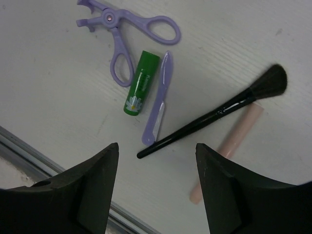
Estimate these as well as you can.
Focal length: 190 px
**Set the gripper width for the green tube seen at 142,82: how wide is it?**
0.7 inches.

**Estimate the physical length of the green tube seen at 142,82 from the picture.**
2.6 inches.

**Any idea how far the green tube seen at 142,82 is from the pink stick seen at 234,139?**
4.4 inches.

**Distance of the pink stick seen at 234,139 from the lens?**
8.0 inches.

